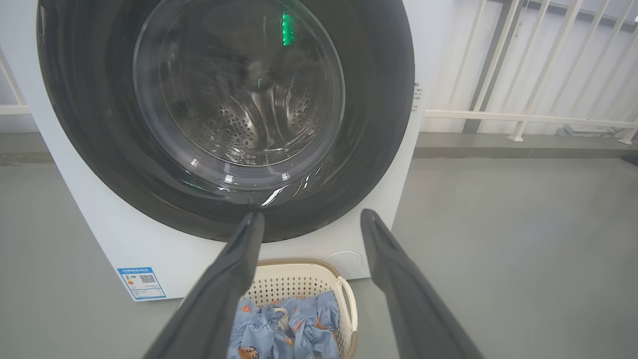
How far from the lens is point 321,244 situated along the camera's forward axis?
0.526 m

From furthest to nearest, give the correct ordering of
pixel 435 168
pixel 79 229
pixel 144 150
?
pixel 435 168 → pixel 79 229 → pixel 144 150

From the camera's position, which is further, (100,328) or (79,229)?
(79,229)

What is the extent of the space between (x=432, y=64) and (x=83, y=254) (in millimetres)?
935

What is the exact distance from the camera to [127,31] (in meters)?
0.282

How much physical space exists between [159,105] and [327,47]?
0.837ft

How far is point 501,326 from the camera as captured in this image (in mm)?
536

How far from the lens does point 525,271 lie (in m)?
0.670

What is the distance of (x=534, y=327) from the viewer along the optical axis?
53.4cm

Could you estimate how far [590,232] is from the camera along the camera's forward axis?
2.692 feet

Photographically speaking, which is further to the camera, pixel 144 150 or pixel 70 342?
pixel 70 342

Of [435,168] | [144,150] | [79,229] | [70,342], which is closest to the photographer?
[144,150]

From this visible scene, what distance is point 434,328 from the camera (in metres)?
0.059

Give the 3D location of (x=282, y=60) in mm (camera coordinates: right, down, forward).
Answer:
(-53, -162, 356)

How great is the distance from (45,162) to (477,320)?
5.355ft

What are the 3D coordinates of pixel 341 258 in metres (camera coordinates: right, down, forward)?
(0.051, 0.195, 0.562)

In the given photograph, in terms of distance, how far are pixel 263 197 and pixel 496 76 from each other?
140.7 centimetres

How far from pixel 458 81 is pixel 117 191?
1492 millimetres

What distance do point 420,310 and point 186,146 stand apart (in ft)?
1.361

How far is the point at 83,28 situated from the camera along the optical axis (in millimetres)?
262

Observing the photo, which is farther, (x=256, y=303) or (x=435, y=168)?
(x=435, y=168)

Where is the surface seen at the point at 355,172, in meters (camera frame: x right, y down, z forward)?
(0.060, 0.000, 0.410)

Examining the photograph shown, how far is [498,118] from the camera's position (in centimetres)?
131.9
